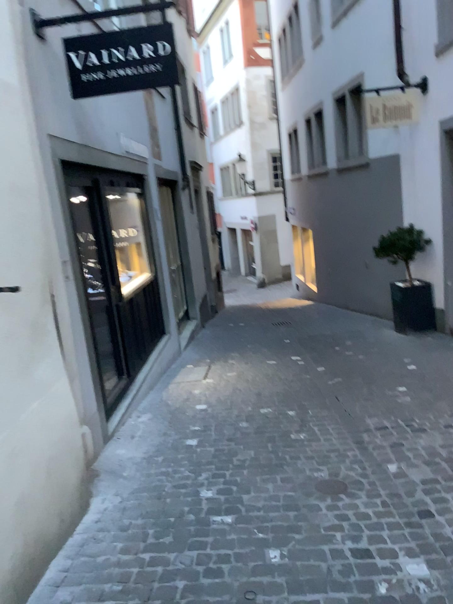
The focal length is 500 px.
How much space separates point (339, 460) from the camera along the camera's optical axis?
316 cm

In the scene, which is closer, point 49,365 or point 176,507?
point 49,365

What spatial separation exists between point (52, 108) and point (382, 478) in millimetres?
3155

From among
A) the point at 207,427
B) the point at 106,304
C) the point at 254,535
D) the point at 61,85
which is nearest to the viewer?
the point at 254,535

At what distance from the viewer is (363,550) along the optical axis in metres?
2.20

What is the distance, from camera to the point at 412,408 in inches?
157

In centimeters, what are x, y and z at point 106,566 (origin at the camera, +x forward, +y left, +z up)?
(221, 52, -119)

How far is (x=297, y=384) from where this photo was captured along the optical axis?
4957 mm

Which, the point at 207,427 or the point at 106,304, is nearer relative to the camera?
the point at 207,427

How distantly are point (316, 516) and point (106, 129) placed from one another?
150 inches

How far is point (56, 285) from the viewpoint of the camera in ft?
9.84

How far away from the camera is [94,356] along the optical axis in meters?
3.85

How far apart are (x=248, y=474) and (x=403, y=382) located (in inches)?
89.2

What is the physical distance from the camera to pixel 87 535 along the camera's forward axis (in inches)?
97.4

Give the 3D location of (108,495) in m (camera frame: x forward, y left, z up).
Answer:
(2.91, 0.68, -1.16)

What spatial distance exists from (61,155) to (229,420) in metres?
2.39

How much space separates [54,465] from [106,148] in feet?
10.3

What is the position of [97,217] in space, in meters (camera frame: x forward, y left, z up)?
(4.41, 1.13, 0.69)

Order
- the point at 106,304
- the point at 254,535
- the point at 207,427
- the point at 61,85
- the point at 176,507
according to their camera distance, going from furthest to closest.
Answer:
1. the point at 106,304
2. the point at 207,427
3. the point at 61,85
4. the point at 176,507
5. the point at 254,535

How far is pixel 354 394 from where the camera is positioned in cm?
450

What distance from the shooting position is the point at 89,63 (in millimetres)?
3344

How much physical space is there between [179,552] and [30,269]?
1.45 m

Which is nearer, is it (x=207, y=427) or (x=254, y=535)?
(x=254, y=535)
